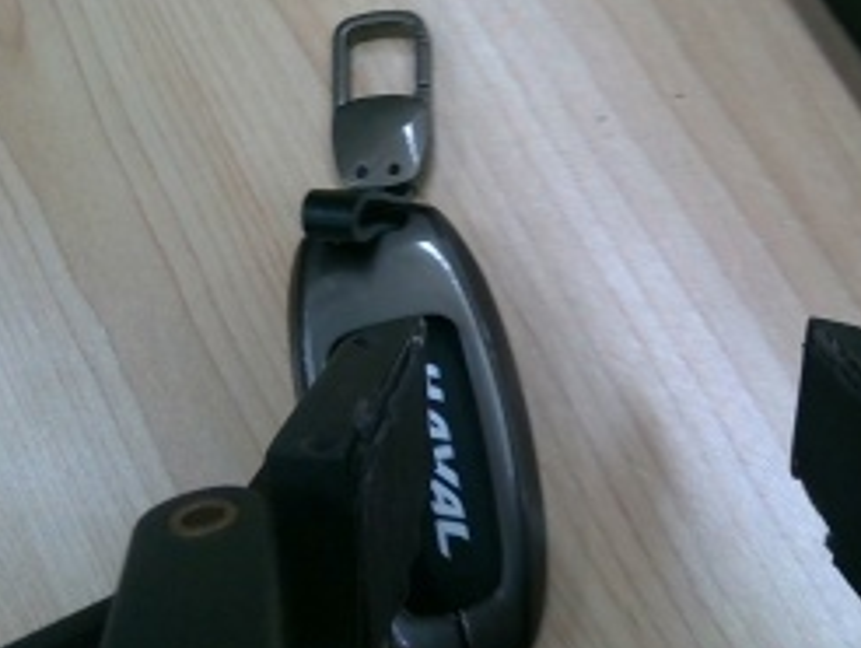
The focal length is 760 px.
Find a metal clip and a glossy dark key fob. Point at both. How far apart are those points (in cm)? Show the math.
Metal clip: at (383, 124), depth ≈ 15.7 cm
Glossy dark key fob: at (407, 274), depth ≈ 14.2 cm
Offset across the image ≈ 3.3 cm
Depth offset = 15.7 − 14.2 = 1.5 cm
Distance = √(offset across the image² + depth offset²) = √(3.3² + 1.5²) = 3.6 cm
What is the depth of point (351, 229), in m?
0.132
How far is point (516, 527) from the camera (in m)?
0.138
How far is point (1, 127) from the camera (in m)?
0.166
